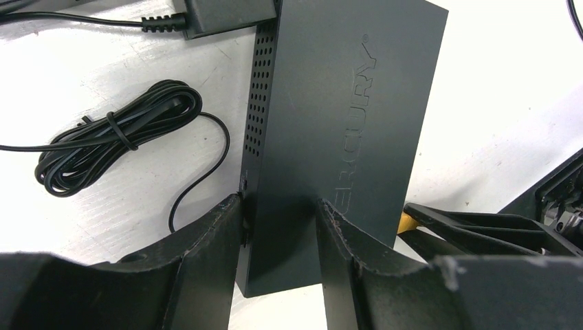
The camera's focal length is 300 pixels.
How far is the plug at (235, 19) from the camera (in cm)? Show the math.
Actual size ≈ 3.1 cm
Endpoints: (185, 19), (268, 19)
Size in pixels = 268 - 185 = 83 px
Depth = focal length * actual size / size in pixels = 300 * 3.1 / 83 = 11.2 cm
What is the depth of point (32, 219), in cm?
11.8
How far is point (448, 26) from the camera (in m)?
0.197
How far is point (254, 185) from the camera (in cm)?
13.4
